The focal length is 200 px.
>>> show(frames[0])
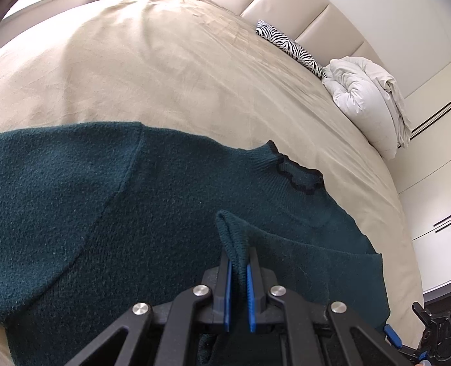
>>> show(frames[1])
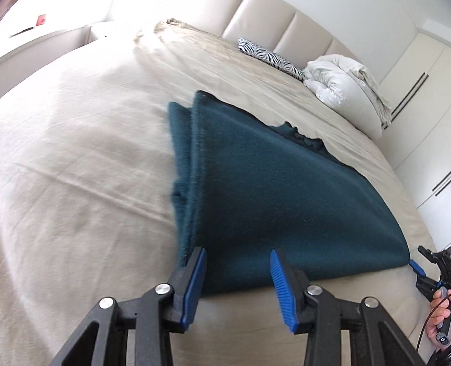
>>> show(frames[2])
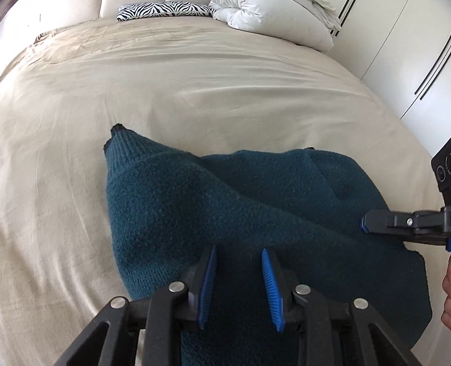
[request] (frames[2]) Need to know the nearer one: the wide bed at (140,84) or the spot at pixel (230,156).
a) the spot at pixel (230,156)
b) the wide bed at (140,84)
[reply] a
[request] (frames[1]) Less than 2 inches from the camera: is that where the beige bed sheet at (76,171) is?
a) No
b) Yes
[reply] a
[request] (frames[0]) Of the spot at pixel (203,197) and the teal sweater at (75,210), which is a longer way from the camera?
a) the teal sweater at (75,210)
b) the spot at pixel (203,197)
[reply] b
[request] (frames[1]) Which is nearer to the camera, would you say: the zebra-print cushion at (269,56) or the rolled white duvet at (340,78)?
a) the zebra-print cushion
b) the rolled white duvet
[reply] b
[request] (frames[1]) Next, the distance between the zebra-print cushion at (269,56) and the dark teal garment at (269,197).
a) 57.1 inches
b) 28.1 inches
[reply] a
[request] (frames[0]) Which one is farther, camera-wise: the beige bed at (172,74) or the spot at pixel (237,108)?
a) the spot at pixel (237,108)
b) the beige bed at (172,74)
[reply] a
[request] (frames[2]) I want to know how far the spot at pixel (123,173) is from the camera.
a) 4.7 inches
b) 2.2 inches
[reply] a
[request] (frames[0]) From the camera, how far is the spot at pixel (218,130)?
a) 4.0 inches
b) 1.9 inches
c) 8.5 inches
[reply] c
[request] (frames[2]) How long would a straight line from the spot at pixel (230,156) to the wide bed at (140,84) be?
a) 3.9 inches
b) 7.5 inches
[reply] b
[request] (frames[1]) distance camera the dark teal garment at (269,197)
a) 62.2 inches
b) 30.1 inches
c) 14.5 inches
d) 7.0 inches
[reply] d
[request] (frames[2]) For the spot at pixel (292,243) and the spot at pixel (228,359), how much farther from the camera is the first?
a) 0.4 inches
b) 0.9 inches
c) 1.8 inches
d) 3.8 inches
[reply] c
